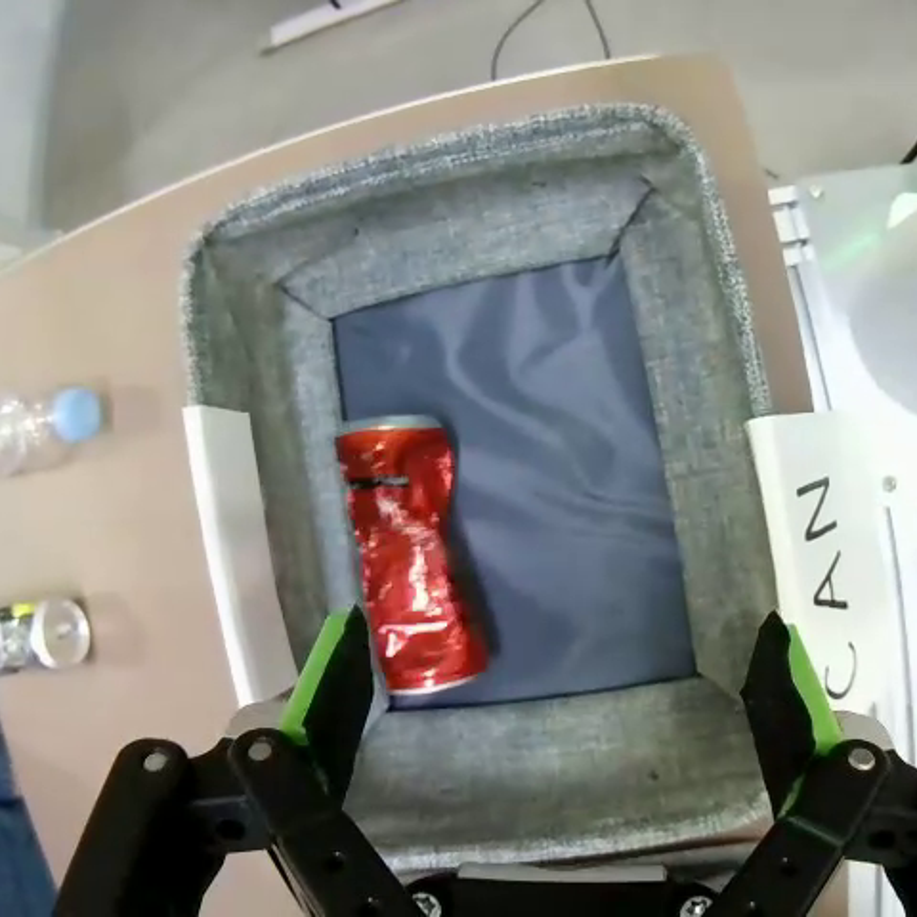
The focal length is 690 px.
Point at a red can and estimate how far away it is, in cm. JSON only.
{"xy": [404, 554], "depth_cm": 31.0}
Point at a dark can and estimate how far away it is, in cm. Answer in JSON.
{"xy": [21, 637], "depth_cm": 35.9}
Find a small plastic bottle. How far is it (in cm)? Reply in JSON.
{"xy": [12, 430], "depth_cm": 37.0}
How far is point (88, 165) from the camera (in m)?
1.466
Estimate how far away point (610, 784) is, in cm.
29.6
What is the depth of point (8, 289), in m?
0.421
